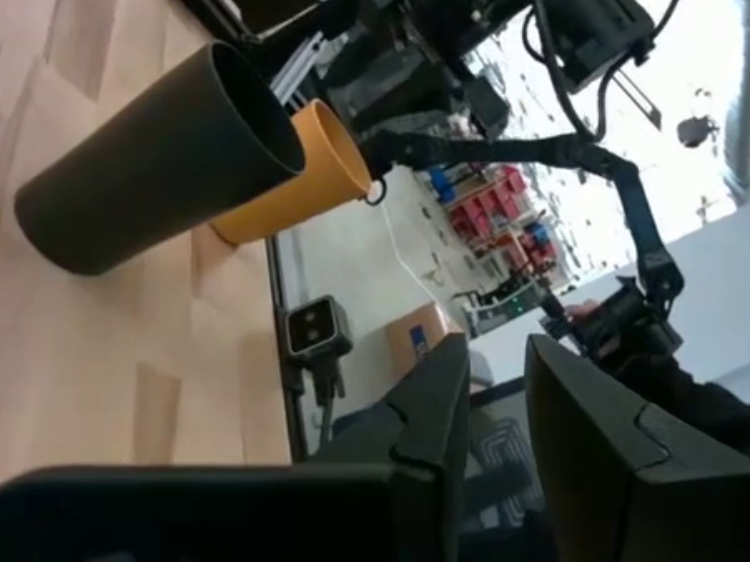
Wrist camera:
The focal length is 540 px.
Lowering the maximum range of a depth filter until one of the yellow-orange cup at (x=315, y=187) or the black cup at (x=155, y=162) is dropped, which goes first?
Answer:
the yellow-orange cup
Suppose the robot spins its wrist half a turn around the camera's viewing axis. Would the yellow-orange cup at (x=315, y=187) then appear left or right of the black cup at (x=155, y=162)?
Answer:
left
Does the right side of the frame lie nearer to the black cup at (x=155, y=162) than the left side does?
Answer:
no
